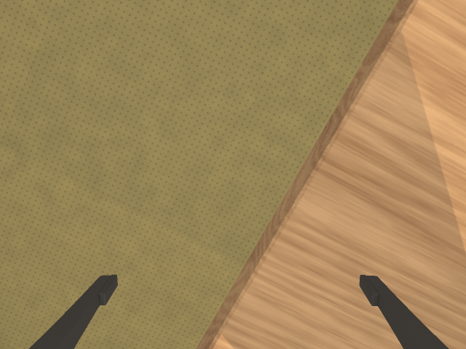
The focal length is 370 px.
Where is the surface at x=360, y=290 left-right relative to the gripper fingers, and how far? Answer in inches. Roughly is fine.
3 in right
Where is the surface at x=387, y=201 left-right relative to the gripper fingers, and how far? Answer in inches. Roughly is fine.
3 in right
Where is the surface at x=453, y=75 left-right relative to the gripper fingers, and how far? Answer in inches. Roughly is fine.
4 in right
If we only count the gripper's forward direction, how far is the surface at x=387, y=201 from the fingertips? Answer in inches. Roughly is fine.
about 3 in
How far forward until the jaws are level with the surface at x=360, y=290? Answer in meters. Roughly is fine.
about 0.07 m
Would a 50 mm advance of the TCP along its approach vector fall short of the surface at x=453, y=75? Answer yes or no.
yes
